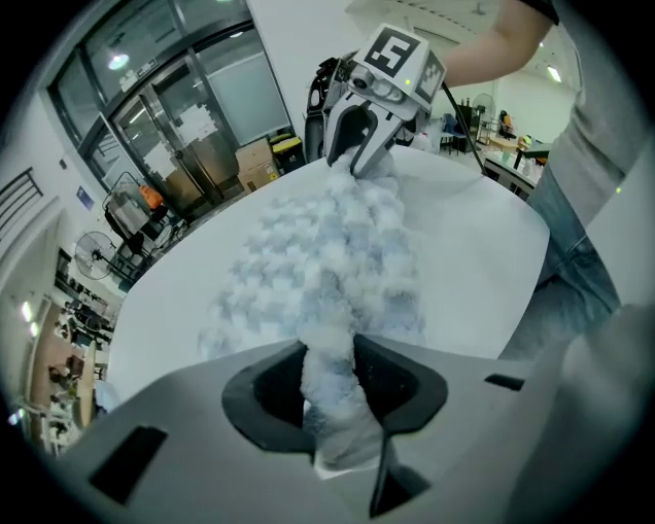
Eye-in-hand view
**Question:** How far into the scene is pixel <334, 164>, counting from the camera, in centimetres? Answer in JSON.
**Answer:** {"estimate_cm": 19.4}

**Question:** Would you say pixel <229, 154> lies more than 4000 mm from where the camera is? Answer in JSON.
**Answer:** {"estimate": false}

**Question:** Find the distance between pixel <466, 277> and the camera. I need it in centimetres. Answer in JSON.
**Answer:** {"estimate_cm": 14.6}

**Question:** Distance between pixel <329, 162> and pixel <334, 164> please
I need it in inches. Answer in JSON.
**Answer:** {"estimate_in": 0.7}

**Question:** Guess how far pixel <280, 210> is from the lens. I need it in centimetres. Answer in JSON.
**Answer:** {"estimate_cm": 30.1}

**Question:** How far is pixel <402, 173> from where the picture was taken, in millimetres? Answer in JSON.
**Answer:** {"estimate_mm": 294}

